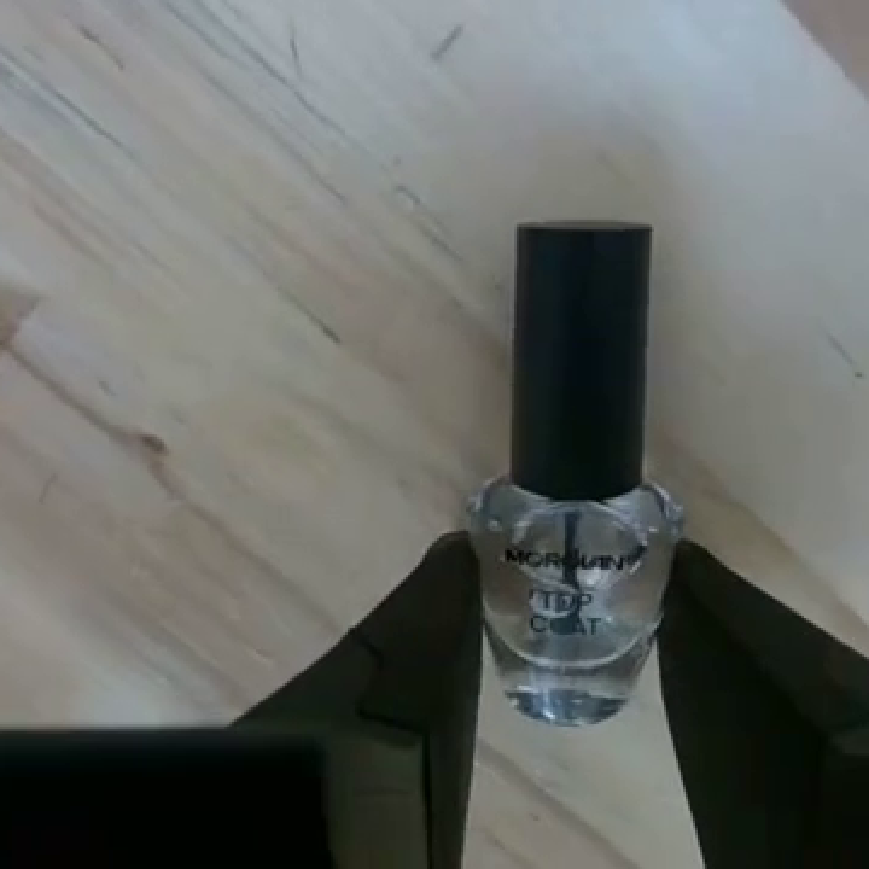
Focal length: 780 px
Report the depth value at the black cap seen at (582,261).
[A] 1 inch
[B] 16 inches
[C] 3 inches
[D] 7 inches
Answer: [C] 3 inches
